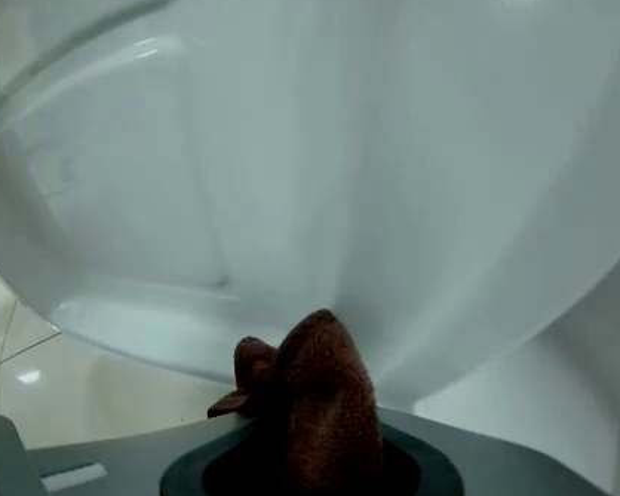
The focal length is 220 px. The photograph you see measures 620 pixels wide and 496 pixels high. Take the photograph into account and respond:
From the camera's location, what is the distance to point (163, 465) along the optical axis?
0.039 m

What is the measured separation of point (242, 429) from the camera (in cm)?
6.2

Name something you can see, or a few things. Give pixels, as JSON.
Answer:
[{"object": "cabinet", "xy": [327, 171]}, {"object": "bunched brown cloth", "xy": [324, 409]}]

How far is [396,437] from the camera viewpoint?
2.34 inches

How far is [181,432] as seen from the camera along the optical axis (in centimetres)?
5.5

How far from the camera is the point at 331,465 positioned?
54 millimetres

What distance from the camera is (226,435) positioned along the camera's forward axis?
5.7cm
